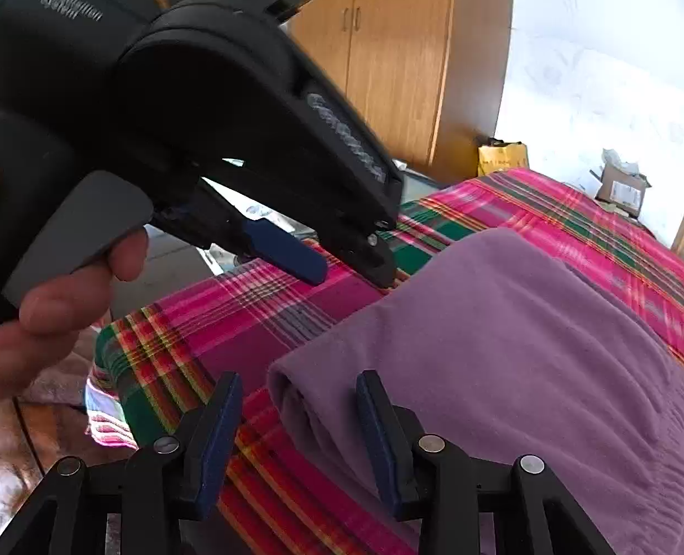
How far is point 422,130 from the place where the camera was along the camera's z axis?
103.7cm

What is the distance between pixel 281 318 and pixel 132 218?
10.8 cm

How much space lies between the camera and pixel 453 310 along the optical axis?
6.37 inches

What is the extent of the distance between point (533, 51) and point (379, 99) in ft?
2.546

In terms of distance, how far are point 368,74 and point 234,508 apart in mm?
1287

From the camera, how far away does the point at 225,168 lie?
0.292 ft

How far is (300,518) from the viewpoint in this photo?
3.62 inches

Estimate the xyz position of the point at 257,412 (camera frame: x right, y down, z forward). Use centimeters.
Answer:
(-3.3, 5.4, 12.5)

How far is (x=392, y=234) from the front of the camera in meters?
0.264

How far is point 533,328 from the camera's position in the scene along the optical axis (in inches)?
6.25

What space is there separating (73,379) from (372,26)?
130.5 centimetres

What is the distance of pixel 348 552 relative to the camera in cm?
8.4

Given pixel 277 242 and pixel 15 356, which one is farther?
pixel 277 242

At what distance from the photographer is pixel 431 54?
889 mm

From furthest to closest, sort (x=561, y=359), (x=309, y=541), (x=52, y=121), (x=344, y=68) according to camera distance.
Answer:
(x=344, y=68), (x=561, y=359), (x=309, y=541), (x=52, y=121)

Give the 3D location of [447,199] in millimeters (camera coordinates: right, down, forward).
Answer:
(113, -83, 345)

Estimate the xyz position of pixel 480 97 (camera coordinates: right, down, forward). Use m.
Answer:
(0.554, -0.697, 1.117)

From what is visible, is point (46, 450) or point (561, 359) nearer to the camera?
point (561, 359)

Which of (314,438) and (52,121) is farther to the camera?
(314,438)

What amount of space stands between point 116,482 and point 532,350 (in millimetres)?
174

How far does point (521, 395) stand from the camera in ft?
0.409

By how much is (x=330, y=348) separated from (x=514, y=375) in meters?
0.084

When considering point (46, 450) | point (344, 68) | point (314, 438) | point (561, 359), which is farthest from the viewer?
point (344, 68)
